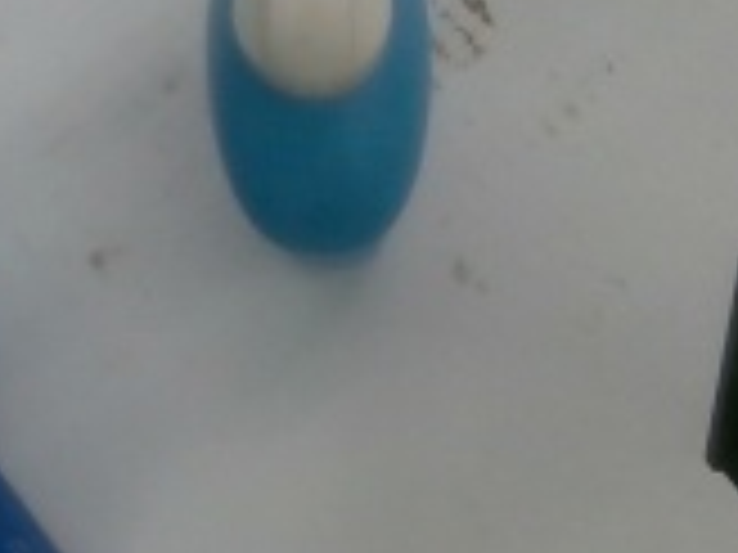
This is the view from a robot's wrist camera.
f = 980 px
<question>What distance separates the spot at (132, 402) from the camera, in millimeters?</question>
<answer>Around 382 millimeters.</answer>
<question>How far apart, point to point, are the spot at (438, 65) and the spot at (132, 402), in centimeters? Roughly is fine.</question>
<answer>Around 18 centimeters.</answer>
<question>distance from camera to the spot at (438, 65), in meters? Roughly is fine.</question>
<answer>Around 0.39 meters.</answer>
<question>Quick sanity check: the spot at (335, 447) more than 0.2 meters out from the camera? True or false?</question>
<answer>True.</answer>
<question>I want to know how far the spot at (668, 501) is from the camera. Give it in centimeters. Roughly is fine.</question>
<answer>Around 39 centimeters.</answer>
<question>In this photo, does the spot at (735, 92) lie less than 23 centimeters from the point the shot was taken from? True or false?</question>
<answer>False.</answer>
